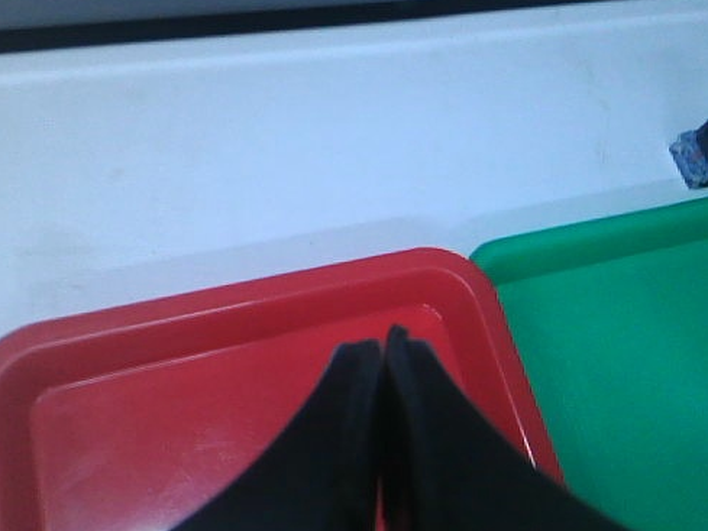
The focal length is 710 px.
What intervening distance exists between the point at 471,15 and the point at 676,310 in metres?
0.24

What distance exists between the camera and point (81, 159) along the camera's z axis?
0.40m

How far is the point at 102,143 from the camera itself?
1.339ft

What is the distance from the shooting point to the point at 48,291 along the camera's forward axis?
0.37 m

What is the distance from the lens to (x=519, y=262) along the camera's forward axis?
41.1 cm

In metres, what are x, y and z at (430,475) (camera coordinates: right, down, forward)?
(0.008, 0.022, 0.076)

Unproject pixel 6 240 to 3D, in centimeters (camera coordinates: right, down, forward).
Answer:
(-18.0, -1.3, 37.9)

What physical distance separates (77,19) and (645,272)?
37.7 cm

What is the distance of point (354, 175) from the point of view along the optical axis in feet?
1.41

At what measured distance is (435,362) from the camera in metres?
0.11

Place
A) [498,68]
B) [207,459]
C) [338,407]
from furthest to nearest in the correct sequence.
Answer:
1. [498,68]
2. [207,459]
3. [338,407]

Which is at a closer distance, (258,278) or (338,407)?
(338,407)

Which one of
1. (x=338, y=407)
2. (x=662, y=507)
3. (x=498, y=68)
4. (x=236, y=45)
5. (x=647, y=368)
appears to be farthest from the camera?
(x=498, y=68)

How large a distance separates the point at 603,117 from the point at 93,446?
37.4 cm

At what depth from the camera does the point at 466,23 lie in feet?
1.60

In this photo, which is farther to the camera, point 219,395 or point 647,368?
point 647,368

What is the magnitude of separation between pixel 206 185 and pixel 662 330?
28.6 cm

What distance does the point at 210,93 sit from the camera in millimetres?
433

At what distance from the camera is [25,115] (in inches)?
15.95

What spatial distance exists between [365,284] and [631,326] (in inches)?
6.76

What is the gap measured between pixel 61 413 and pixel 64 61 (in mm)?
205

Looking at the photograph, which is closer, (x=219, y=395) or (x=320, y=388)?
(x=320, y=388)

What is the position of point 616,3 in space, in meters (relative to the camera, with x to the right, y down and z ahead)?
(0.198, -0.198, 0.522)
